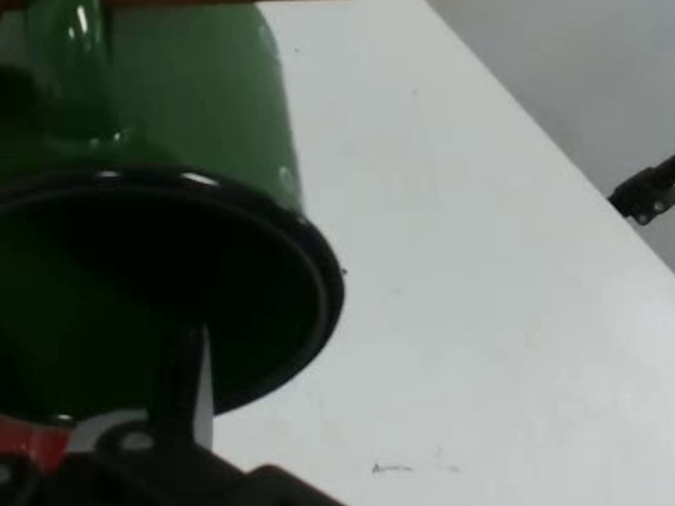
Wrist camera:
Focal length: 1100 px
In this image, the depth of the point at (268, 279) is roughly 0.236 meters.
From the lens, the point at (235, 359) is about 0.237 meters away.
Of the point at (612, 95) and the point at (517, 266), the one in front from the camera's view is the point at (517, 266).
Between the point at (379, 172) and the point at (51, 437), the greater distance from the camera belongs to the point at (379, 172).
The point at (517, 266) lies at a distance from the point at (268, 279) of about 0.391 meters.
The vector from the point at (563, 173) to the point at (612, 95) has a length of 0.521 meters.
